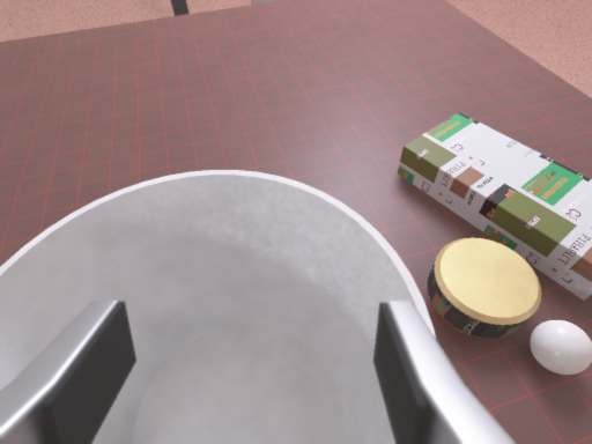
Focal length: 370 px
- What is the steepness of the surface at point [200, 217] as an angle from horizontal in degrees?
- 88 degrees
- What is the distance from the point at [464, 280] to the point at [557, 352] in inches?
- 3.1 inches
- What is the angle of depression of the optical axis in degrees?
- 50 degrees
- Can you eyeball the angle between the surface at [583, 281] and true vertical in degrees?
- 0 degrees
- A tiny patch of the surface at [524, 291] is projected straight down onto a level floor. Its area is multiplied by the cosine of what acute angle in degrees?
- 0 degrees
